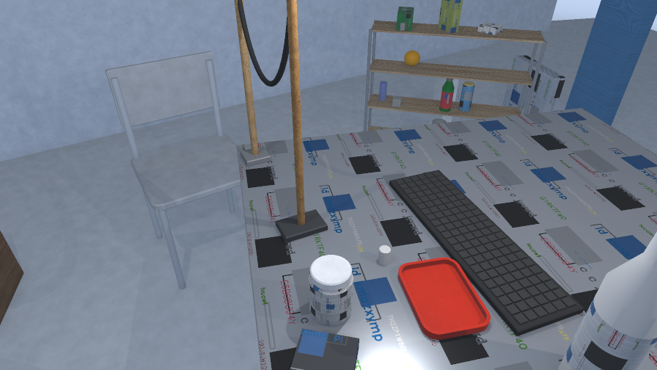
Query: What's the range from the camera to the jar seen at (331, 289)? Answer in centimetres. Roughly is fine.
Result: 65 centimetres.
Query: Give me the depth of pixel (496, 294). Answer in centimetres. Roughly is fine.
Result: 73 centimetres.
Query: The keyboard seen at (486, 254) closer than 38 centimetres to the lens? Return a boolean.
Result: False
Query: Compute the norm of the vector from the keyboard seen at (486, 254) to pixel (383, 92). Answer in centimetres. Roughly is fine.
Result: 147 centimetres.
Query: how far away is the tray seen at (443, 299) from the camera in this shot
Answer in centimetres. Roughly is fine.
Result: 74 centimetres.
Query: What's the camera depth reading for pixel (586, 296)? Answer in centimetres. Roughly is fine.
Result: 75 centimetres.
